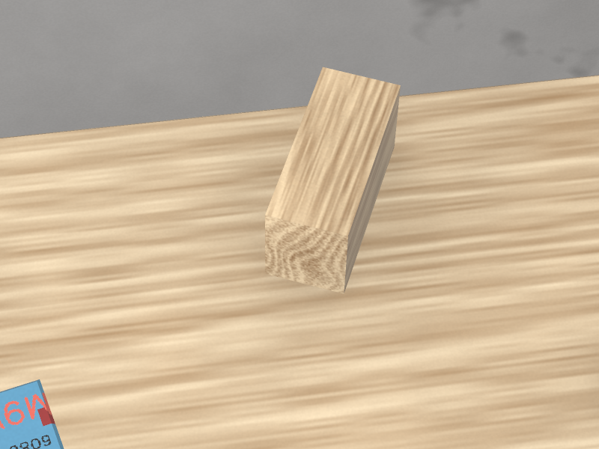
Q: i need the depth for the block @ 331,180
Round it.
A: 47 cm
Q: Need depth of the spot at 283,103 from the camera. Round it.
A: 60 cm
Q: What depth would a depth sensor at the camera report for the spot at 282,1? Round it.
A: 56 cm
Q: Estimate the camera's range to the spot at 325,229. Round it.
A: 46 cm
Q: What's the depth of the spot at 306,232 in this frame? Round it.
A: 46 cm
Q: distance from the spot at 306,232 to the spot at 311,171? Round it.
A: 2 cm
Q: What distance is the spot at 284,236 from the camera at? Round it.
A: 47 cm
